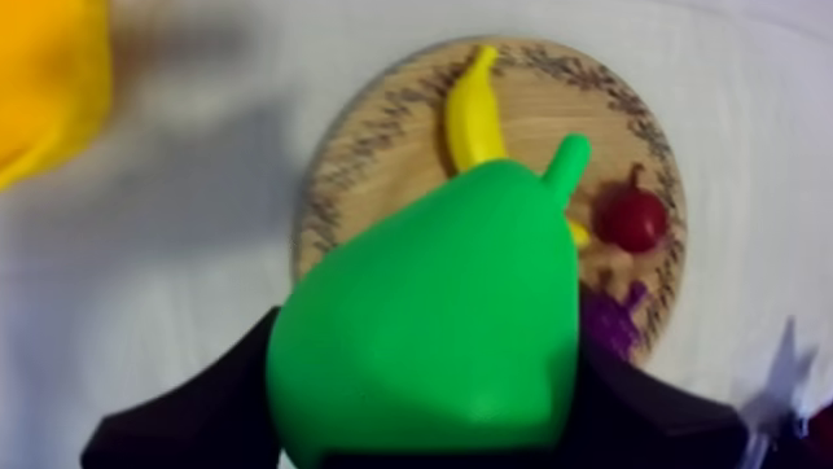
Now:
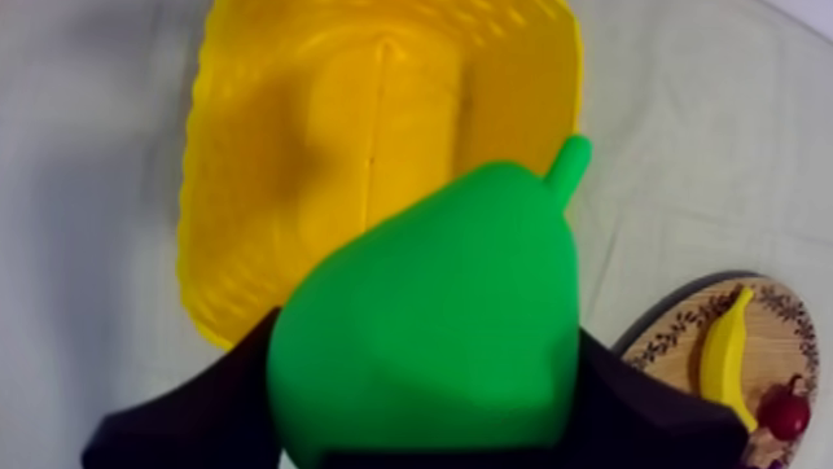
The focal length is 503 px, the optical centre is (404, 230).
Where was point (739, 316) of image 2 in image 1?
[476, 79]
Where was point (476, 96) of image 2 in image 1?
out of view
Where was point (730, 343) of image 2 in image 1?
[468, 113]
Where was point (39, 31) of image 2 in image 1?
out of view
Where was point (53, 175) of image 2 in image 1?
out of view
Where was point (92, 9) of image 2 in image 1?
out of view
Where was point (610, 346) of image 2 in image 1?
[310, 149]
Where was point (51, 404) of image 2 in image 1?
out of view
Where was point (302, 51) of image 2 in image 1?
out of view
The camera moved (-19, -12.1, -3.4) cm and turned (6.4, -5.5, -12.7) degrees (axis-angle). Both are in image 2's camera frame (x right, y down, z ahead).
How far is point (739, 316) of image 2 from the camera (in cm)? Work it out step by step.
Match in image 1: (476, 79)
Lens distortion: too large to triangulate
Depth by eye ~ 35.3 cm
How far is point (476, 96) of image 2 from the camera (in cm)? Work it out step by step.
Match in image 1: out of view, so can't triangulate
Depth by eye ~ 33.4 cm
